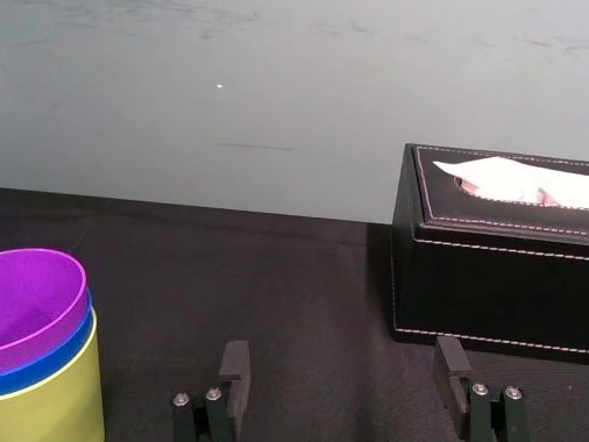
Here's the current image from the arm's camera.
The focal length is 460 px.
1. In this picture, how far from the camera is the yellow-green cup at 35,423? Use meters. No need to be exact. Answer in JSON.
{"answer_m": 0.19}
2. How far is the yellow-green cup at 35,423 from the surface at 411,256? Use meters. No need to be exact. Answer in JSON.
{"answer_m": 0.20}
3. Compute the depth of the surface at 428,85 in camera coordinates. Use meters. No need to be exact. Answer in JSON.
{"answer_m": 0.61}
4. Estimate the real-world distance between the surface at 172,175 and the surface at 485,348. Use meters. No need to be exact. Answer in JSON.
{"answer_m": 0.57}
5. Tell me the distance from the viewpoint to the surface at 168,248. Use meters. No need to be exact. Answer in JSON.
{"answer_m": 0.39}
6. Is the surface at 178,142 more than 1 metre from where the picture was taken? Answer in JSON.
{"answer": false}
